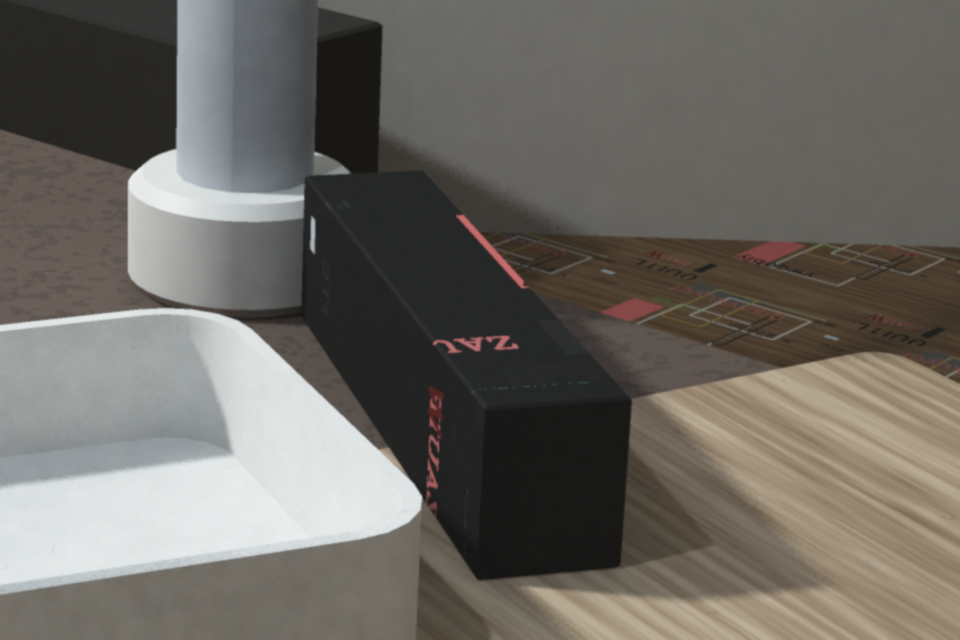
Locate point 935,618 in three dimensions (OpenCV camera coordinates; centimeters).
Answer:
(10.6, 6.9, 62.7)

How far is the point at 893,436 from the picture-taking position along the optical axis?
73.0cm

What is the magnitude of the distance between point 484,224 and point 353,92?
1.806 ft

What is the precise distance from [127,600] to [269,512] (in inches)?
4.45

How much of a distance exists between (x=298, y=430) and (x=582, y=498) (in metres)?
0.07

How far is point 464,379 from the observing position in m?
0.64

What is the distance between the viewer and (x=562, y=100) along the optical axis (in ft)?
10.77

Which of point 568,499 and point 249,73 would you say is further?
point 249,73

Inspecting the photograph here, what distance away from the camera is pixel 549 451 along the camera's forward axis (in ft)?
2.06

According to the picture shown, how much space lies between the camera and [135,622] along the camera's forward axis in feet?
1.80

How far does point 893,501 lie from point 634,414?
8.1 cm

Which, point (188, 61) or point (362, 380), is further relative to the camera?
point (188, 61)

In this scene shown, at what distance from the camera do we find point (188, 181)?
798mm

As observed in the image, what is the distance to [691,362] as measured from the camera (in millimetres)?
776

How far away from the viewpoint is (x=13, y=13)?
9.341ft

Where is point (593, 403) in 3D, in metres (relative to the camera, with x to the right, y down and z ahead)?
(0.026, 0.019, 0.626)

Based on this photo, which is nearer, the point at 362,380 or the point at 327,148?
the point at 362,380
